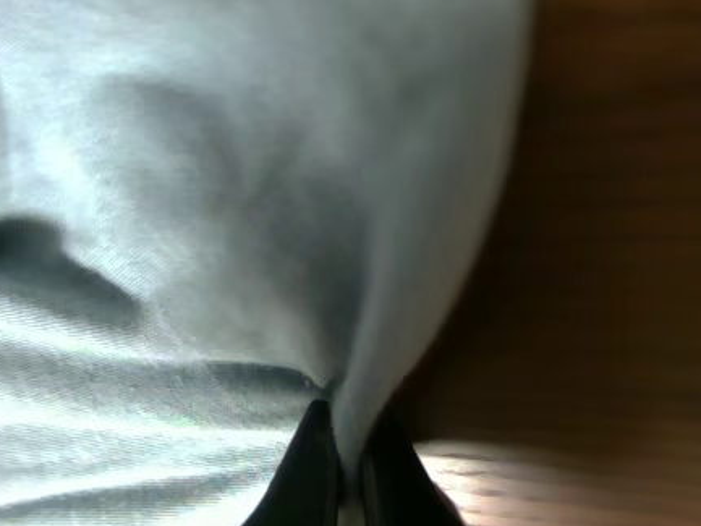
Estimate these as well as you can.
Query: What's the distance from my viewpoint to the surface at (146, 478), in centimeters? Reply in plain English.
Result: In this image, the depth of the surface at (146, 478) is roughly 11.4 cm.
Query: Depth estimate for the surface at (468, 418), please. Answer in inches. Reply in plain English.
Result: The z-distance from the camera to the surface at (468, 418) is 3.7 in.
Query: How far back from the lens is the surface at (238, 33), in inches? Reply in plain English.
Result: The surface at (238, 33) sits 3.1 in from the camera.
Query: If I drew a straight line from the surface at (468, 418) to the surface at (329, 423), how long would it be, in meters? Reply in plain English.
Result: The estimated distance from the surface at (329, 423) to the surface at (468, 418) is 0.027 m.
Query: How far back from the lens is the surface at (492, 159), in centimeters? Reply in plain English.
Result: The surface at (492, 159) appears at a camera distance of 8.1 cm.
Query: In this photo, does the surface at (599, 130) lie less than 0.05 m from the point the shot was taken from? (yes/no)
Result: no
